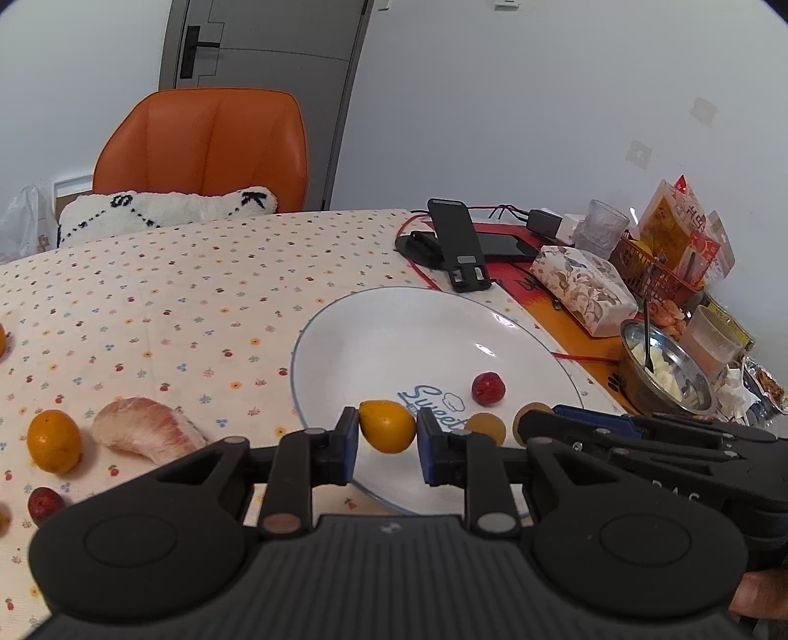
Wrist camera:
Does the white fluffy cushion near 97,216 appear somewhere other than left of the photo's centre? No
Suppose someone stood far beyond both objects, looking straight back toward the camera. Which would be farther from them, the small dark red round fruit near 488,390 or the small orange near 387,423? The small orange
